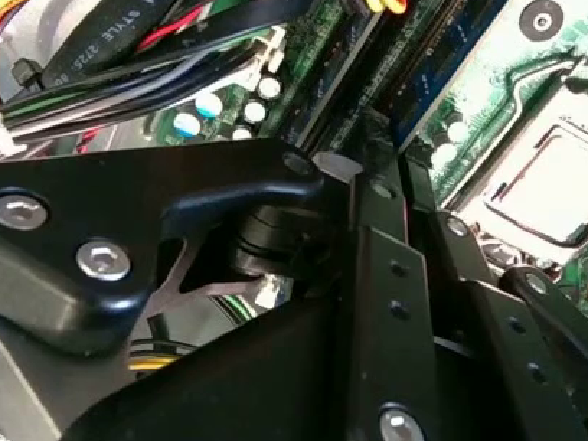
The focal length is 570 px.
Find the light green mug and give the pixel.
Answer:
No light green mug in view, so I can't say.
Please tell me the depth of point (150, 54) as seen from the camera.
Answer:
About 108 mm.
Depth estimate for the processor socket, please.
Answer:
About 169 mm.
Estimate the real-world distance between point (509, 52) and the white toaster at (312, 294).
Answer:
The camera can't see the white toaster from here.
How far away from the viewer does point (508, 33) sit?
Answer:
About 151 mm.
